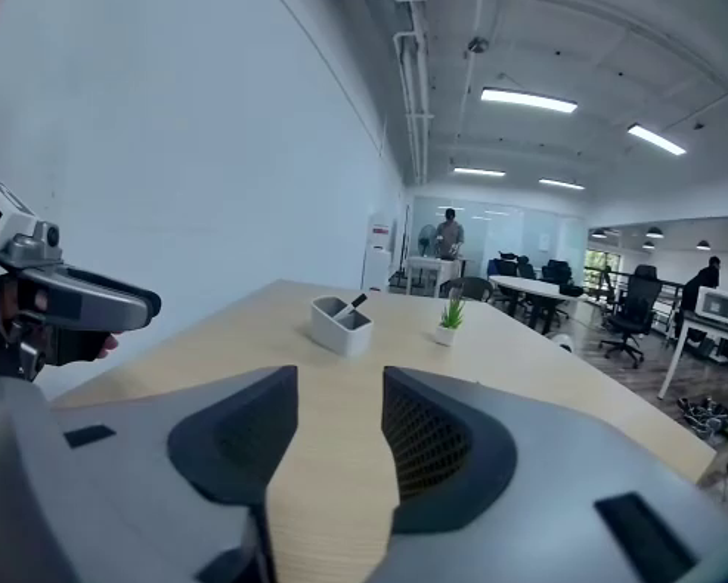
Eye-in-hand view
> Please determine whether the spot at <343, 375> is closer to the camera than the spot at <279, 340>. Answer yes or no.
Yes.
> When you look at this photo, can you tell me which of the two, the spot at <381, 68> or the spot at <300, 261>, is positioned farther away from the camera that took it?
The spot at <381, 68>.
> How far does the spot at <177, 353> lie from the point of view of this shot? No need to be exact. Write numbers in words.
Thirteen inches.
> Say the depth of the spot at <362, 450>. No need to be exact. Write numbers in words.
Ten inches.
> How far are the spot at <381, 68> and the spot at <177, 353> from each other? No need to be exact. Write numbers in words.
One hundred forty-two inches.
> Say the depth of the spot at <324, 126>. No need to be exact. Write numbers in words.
Forty-seven inches.
